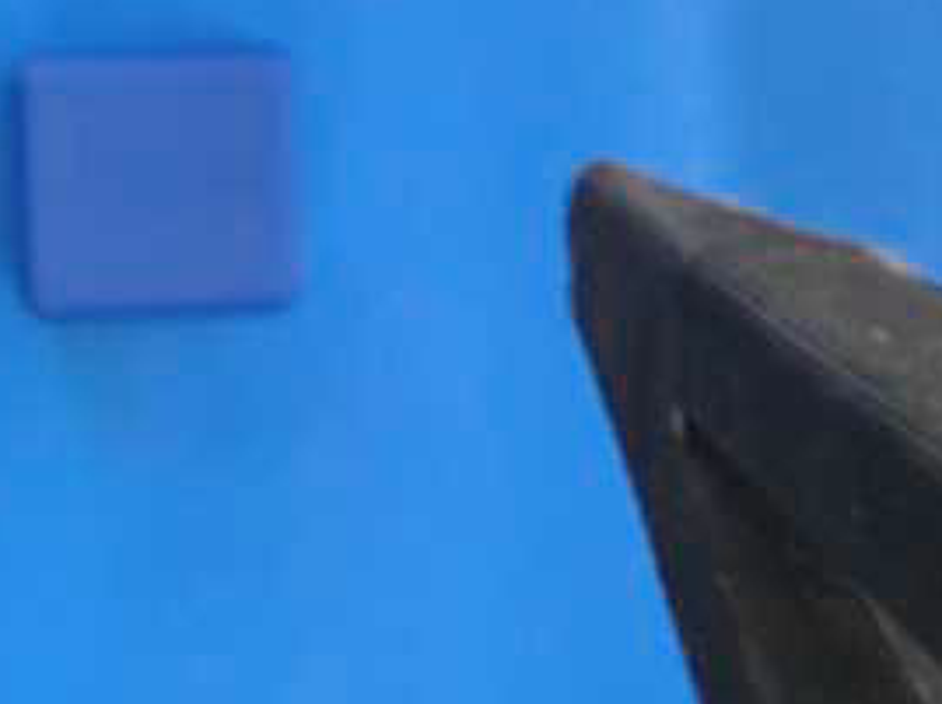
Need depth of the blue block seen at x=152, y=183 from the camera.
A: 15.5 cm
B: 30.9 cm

B: 30.9 cm

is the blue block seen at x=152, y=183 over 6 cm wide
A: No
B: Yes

A: No

